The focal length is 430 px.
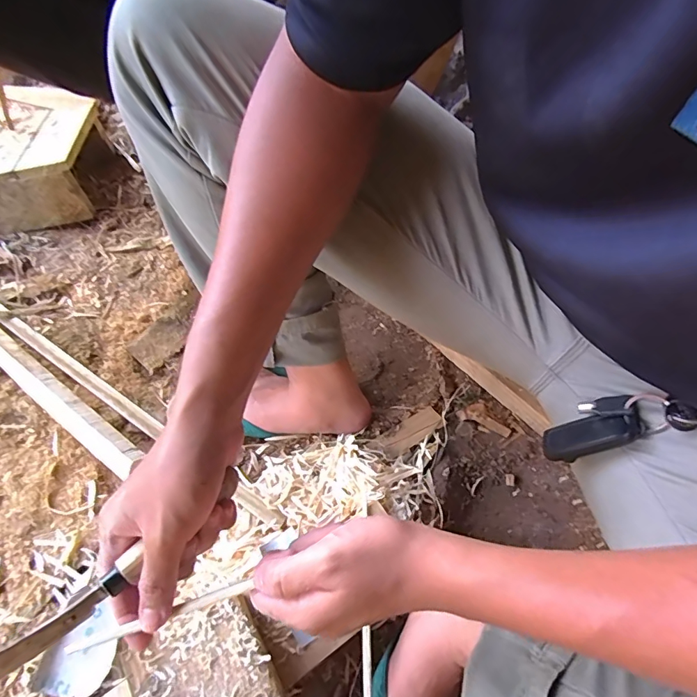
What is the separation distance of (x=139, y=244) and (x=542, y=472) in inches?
29.32

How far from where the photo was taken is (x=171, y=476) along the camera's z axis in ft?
0.873

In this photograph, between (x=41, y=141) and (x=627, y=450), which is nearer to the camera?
(x=627, y=450)

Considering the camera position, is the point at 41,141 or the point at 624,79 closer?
the point at 624,79

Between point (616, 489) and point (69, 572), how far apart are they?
0.547 metres

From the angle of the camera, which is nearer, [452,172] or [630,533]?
[630,533]

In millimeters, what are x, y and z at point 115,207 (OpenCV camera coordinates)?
(-444, -269, 823)

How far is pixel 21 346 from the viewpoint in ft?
2.065

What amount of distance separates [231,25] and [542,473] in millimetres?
595

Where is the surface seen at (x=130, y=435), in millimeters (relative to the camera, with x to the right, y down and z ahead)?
(-292, 117, 578)

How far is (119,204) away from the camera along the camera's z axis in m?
0.823

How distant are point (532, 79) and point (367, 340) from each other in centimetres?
51.2

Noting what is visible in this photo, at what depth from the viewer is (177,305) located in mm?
679

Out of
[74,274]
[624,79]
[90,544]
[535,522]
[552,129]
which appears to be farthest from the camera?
[74,274]

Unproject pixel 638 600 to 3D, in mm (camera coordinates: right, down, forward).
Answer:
(137, 119, 206)

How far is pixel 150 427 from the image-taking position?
0.569 metres

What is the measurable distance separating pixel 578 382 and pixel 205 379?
291 millimetres

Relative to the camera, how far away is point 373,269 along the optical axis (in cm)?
39.8

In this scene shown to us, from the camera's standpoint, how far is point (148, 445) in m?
0.581

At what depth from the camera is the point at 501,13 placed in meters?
0.188

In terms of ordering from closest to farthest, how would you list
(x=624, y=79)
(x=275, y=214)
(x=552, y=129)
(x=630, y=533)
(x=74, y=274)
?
(x=624, y=79) < (x=552, y=129) < (x=275, y=214) < (x=630, y=533) < (x=74, y=274)

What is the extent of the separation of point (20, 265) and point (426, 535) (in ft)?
2.620

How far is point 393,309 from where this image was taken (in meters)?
0.425
